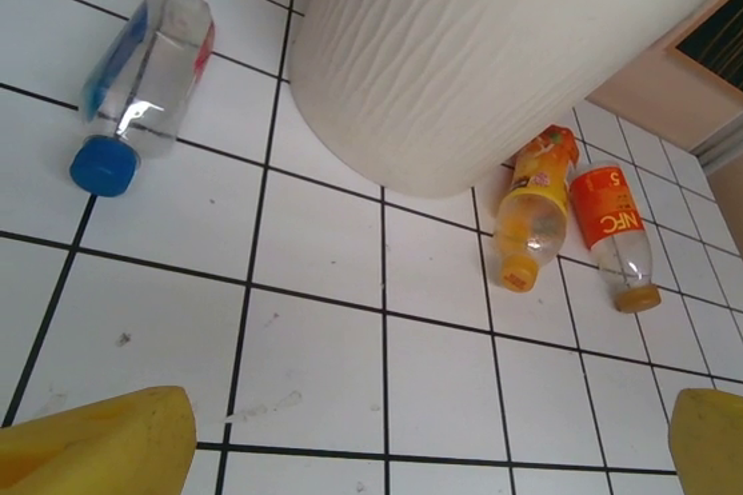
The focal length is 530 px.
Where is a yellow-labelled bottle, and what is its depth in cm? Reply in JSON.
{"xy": [534, 212], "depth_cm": 47.3}
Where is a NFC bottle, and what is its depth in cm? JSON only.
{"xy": [612, 234], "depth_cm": 53.2}
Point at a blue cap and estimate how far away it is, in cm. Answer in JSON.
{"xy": [104, 167], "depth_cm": 29.2}
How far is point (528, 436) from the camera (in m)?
0.398
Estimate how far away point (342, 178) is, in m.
0.433
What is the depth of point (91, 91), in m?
0.308
